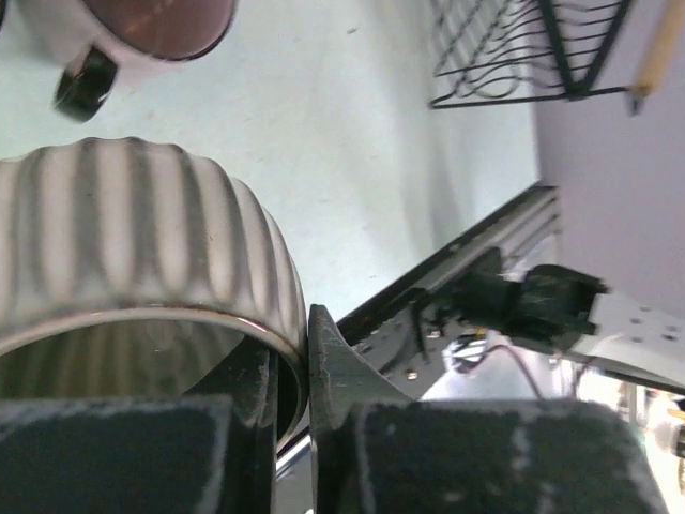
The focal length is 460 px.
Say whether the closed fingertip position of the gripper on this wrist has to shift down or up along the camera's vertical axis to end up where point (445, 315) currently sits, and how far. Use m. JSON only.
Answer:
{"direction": "down", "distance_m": 0.051}

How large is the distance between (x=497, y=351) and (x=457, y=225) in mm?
213

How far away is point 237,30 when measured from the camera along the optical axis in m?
0.337

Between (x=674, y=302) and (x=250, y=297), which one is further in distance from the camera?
(x=674, y=302)

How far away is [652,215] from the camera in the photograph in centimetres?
70.6

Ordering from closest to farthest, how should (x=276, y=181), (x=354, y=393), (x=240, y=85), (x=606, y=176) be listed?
(x=354, y=393)
(x=240, y=85)
(x=276, y=181)
(x=606, y=176)

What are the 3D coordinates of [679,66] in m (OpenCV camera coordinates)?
(0.425, -0.241, 0.615)

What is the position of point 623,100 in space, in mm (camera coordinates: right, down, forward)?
(389, -218, 668)

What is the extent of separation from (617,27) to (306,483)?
1.808 ft

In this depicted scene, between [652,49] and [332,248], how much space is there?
33.2 cm

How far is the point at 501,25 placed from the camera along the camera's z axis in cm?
59.9

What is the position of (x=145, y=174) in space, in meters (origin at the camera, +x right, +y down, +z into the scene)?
(-0.041, -0.017, 0.093)

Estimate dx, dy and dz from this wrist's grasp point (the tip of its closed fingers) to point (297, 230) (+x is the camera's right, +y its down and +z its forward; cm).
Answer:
(-2.7, -4.1, 24.8)

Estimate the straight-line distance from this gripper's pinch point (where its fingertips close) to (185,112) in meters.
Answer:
0.225

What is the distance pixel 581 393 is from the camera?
917mm

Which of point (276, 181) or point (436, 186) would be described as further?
point (436, 186)

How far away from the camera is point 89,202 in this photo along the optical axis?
0.087m

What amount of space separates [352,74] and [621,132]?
1.531 ft

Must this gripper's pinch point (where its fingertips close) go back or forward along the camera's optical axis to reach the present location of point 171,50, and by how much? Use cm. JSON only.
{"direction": "forward", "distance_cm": 7.0}

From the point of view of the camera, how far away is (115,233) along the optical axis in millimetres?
85

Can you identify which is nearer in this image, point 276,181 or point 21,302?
point 21,302

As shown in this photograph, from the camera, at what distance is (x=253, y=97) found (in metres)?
0.353

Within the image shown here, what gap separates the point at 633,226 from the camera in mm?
730

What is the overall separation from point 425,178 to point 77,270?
18.74 inches

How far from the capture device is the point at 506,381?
713mm

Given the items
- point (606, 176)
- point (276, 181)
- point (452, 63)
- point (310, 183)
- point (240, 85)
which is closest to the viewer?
point (240, 85)

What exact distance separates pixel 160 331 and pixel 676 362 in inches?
18.83
